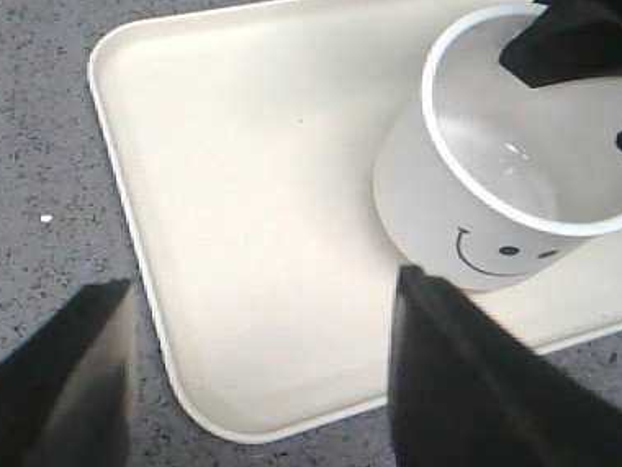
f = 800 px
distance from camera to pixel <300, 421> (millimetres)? 323mm, roughly.
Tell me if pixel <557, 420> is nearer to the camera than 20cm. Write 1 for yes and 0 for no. 1
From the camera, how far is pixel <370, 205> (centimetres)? Approximately 38.6cm.
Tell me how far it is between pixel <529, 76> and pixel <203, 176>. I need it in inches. Best guess: 6.0in.
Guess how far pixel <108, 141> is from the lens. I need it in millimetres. The camera is 360mm from pixel <108, 141>.
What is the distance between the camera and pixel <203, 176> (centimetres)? I'd say 37.5cm.
